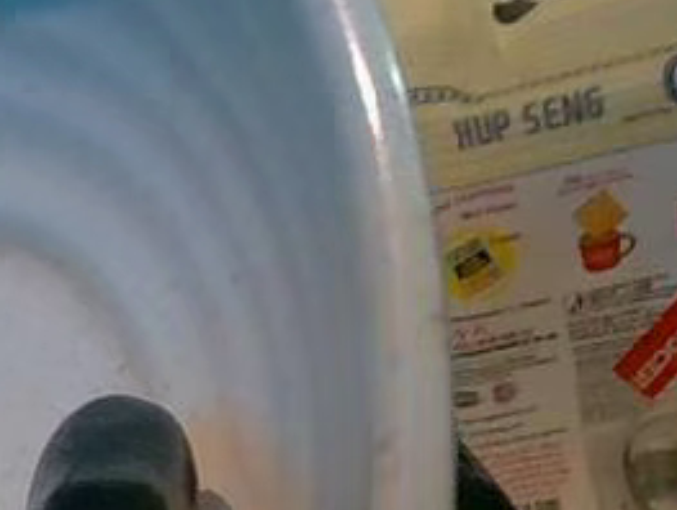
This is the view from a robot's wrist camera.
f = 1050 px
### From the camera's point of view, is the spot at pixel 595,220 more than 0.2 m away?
Yep.

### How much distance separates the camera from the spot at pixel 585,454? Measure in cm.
Looks like 37.1 cm.

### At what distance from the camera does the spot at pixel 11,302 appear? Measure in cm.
I'd estimate 13.0 cm.

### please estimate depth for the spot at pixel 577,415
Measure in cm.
It's 36.8 cm away.

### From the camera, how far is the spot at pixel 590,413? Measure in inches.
14.4 in or so.

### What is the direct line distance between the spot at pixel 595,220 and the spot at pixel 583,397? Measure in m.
Best guess: 0.061 m.

